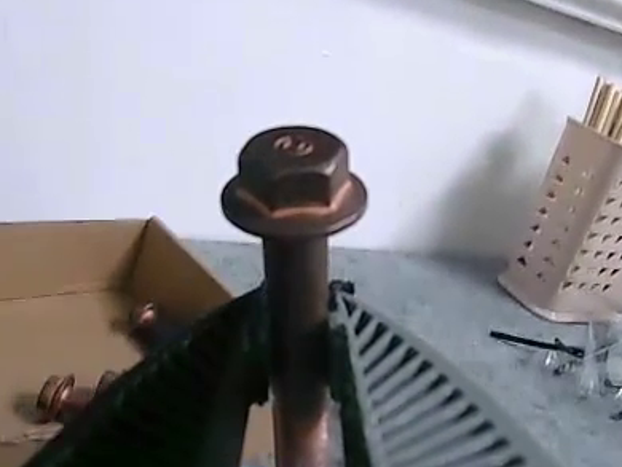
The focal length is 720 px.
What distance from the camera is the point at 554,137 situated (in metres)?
0.71

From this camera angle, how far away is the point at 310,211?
0.10 metres

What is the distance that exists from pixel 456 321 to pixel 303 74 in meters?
0.22

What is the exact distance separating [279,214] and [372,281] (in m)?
0.48

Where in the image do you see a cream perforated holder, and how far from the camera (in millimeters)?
[614, 223], 652 millimeters

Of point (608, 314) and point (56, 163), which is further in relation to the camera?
point (608, 314)

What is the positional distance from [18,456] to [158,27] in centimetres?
29.6

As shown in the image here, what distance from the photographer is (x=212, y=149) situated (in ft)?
1.70

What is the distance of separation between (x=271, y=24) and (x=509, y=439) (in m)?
0.45

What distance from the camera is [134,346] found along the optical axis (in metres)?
0.39

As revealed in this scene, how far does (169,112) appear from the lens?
1.601 feet

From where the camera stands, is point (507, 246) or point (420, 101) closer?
point (420, 101)

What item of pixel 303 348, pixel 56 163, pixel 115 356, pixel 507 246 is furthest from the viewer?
pixel 507 246

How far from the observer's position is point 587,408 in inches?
19.38

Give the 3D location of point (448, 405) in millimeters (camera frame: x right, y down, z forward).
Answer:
(17, 22, 92)

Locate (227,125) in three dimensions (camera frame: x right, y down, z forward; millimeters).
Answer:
(-60, -78, 514)

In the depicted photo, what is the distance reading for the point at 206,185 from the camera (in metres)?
0.53

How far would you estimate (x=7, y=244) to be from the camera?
1.234ft
